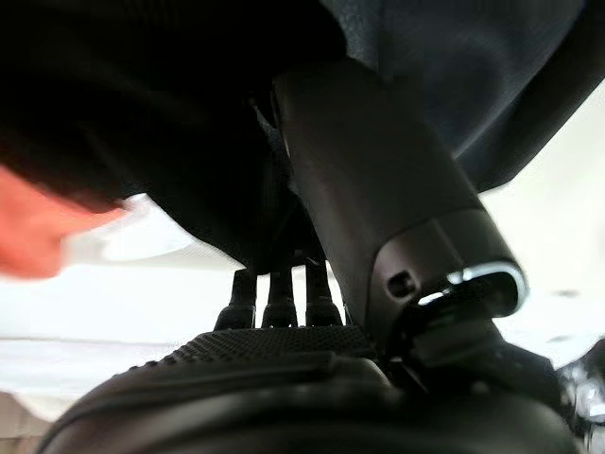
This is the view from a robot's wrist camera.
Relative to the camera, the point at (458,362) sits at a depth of 1.9 inches.
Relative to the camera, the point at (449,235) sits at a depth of 2.1 inches.
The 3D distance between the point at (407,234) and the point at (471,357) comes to 0.9 inches.
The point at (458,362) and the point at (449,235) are 0.9 inches apart.
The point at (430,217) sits 2.2 inches from the camera.
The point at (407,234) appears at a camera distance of 2.2 inches.
